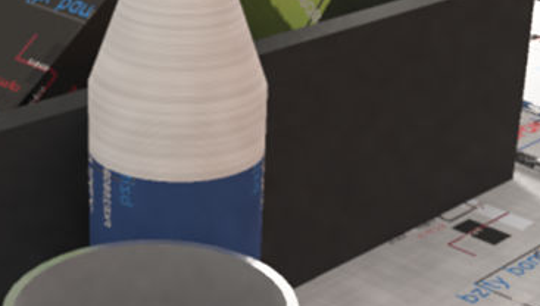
the spot at pixel 284,52 depth from viewpoint: 0.534 meters
camera-nearest of the spot at pixel 196,112 and the spot at pixel 284,108: The spot at pixel 196,112
the spot at pixel 140,256 range from camera: 0.412 meters
